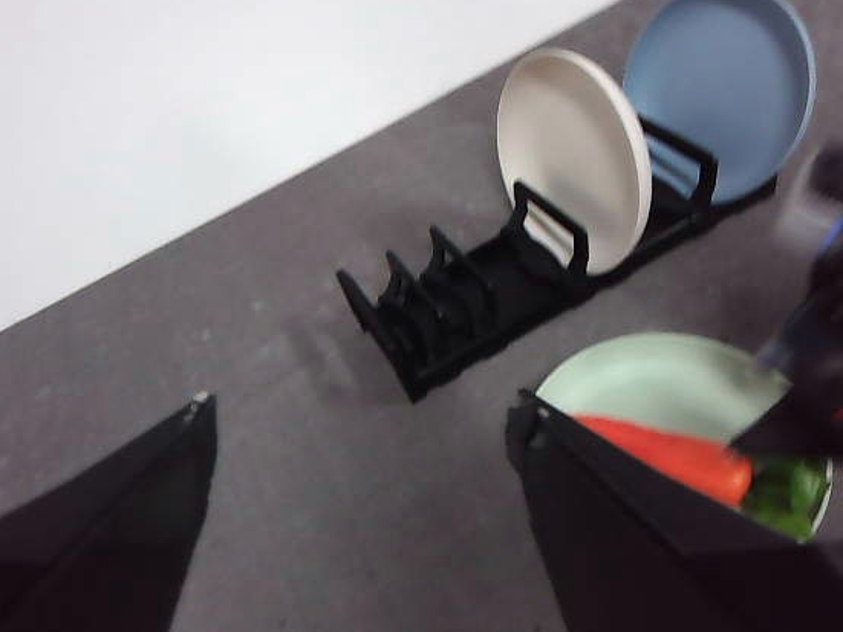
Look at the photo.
Compute the lateral displacement of the carrot at (701, 464) from the center of the fingertips.
Right: 21.7 centimeters
In the gripper's frame, what's the up/down move from the current aim to the carrot at (701, 464)?
Down: 20.0 centimeters
How much reach is still needed along the approach axis to get level with the carrot at (701, 464)?
26.4 centimeters
